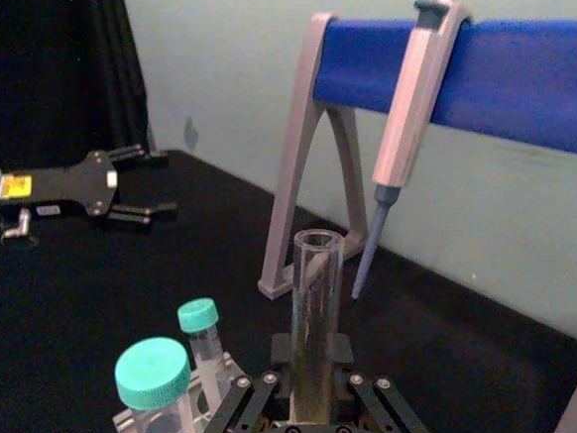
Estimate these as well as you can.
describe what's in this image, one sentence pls A gripper at the bottom holds a clear open tube over a black work surface, with capped tubes beside it, a pipette hanging on a stand with a blue panel, and another black gripper at the left.
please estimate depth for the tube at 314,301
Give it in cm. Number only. 12.9
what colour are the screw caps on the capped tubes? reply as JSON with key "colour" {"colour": "teal"}
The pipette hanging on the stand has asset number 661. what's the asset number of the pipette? The pipette's asset number is 661.
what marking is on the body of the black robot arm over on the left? It has a yellow label stuck on it.
